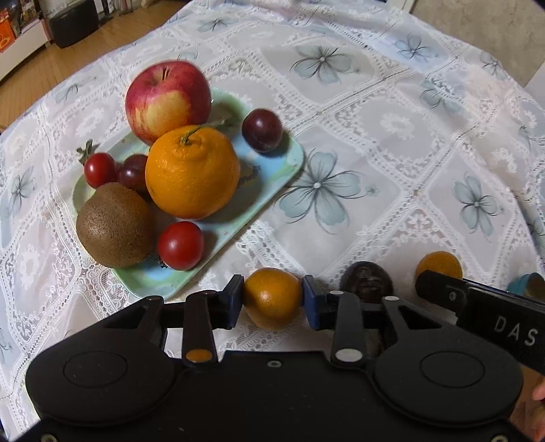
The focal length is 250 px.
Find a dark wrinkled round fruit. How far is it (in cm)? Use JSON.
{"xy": [262, 126], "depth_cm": 19.6}
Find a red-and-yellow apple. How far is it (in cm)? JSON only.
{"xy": [167, 97], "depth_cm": 15.4}
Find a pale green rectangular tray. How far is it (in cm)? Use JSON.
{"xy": [264, 174], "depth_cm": 21.2}
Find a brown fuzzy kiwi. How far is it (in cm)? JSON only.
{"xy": [114, 224], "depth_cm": 13.9}
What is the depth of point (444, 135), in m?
0.25
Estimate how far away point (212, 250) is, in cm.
17.7
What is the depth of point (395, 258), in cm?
18.3
